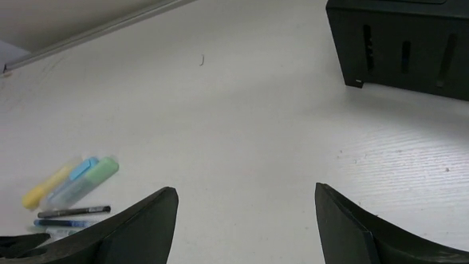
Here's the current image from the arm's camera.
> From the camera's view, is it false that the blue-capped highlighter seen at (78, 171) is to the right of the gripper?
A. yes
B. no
A
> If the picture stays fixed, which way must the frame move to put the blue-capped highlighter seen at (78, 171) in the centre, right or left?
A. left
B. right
A
